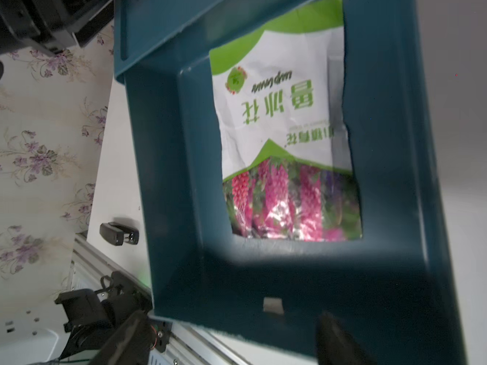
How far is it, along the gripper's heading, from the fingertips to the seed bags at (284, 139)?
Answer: Roughly 0.109 metres.
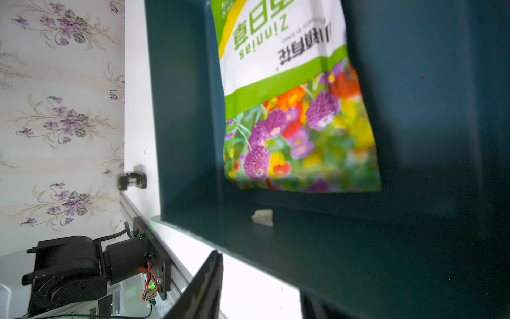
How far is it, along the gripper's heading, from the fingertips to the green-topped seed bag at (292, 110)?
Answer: Roughly 0.052 metres.
